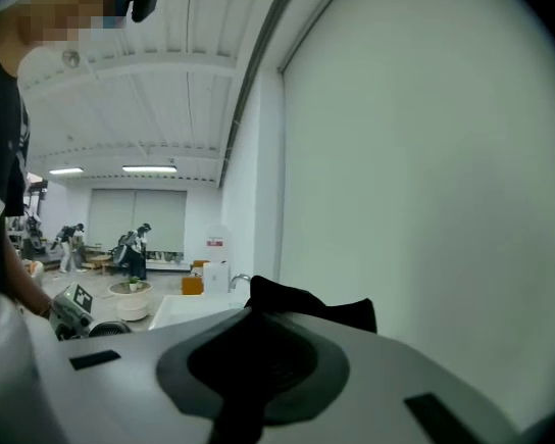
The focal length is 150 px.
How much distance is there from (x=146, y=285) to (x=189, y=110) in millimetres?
2528

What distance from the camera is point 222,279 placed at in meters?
1.60

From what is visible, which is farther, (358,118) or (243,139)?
(243,139)

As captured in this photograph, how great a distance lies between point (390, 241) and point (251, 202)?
72.6cm

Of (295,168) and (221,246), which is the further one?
(221,246)

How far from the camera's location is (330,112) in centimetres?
53.3

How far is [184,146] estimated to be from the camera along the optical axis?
2483 mm

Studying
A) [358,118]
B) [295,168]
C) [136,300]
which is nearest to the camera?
[358,118]

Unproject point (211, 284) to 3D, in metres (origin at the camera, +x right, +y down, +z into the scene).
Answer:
(-0.730, 0.701, 1.550)

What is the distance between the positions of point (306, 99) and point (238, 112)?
1.46 meters

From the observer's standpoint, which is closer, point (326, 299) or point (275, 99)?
point (326, 299)

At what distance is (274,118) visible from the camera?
0.90 meters

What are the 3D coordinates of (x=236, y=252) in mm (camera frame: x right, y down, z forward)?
(-360, 269, 1295)

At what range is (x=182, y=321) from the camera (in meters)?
0.61

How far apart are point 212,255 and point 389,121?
1798mm

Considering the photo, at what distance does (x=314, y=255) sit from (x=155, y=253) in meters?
4.71

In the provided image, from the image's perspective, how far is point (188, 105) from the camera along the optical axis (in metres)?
1.57

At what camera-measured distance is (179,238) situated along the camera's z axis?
3757 mm

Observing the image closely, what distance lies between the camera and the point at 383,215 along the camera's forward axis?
349 millimetres

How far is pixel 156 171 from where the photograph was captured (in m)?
3.35

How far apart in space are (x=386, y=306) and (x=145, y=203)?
5233 mm

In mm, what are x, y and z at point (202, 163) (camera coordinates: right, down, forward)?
(-1696, -1360, 3180)

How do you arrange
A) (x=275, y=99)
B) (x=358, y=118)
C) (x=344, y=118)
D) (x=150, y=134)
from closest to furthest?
1. (x=358, y=118)
2. (x=344, y=118)
3. (x=275, y=99)
4. (x=150, y=134)
